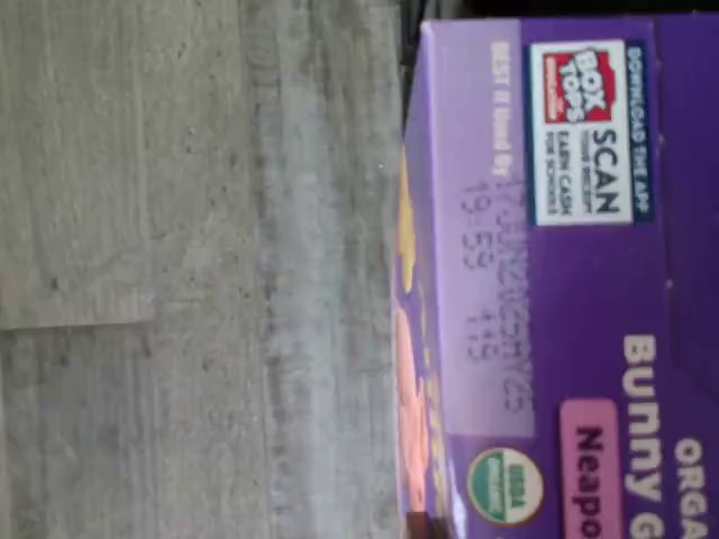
distance point column 44, row 354 to point column 370, row 199 (metres) = 0.20
point column 372, row 65 → point column 70, row 271 length (metres) = 0.20
dist point column 317, row 247 to point column 283, row 411 (metres) = 0.09
point column 372, row 65 depth (from camera) (metres) = 0.37
